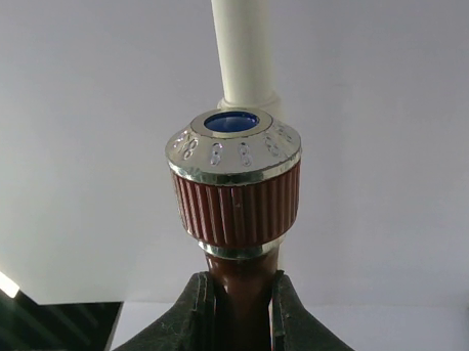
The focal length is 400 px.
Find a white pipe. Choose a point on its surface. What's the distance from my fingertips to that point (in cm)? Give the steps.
Where the fingertips would meet: at (246, 284), depth: about 14.9 cm
White pipe: at (240, 4), depth: about 17.1 cm
Forward = object depth - fingertip depth = 17.1 - 14.9 = 2.2 cm
Right of the fingertips: about -0.4 cm
Down from the fingertips: about -11.7 cm
Straight-line distance = sqrt(forward^2 + right^2 + down^2) = sqrt(2.2^2 + (-0.4)^2 + (-11.7)^2) = 11.9 cm
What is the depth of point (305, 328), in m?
0.093
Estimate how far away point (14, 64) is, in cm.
56.6
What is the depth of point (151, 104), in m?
0.603
